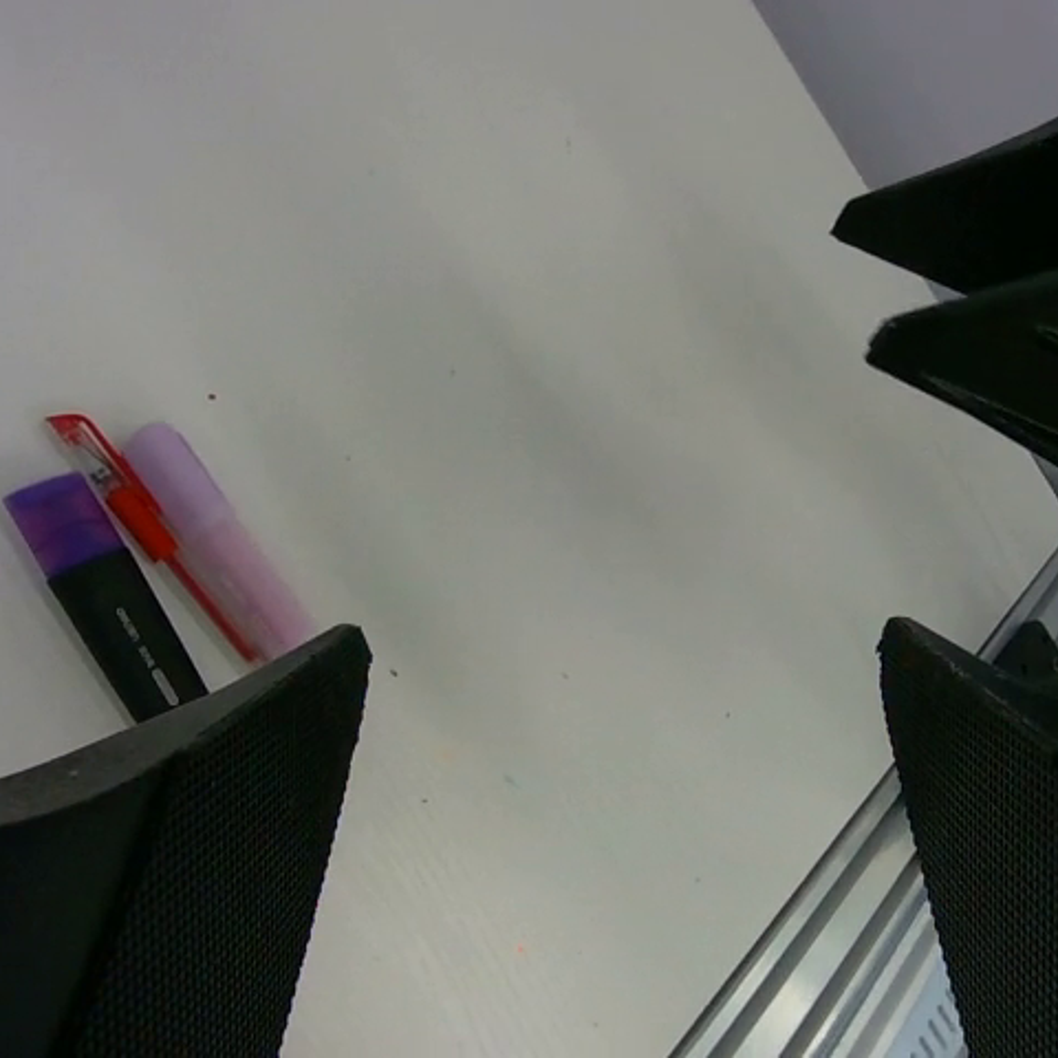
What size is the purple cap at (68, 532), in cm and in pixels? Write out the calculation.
True size ≈ 3.2 cm
Endpoints: (40, 484), (85, 560)
Size in the image = √((85 - 40)² + (560 - 484)²) = 88 px
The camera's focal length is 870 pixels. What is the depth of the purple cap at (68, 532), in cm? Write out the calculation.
Depth = focal length · true size / size in the image = 870 · 3.2 / 88 = 31.6 cm
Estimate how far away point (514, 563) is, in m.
0.412
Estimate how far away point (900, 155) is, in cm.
74.1
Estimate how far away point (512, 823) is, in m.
0.371
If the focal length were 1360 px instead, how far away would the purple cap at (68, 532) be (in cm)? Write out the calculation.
Depth = focal length · true size / size in the image = 1360 · 3.2 / 88 = 49.5 cm
